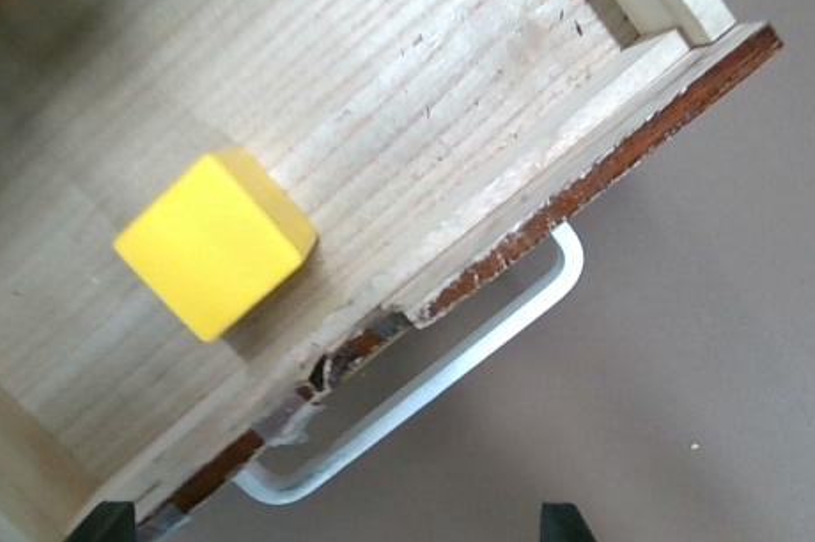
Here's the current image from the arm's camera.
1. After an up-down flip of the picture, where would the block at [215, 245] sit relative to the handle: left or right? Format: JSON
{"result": "left"}
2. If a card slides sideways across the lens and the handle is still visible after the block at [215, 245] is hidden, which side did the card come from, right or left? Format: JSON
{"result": "left"}
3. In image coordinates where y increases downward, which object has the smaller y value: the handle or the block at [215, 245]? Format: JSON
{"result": "the block"}
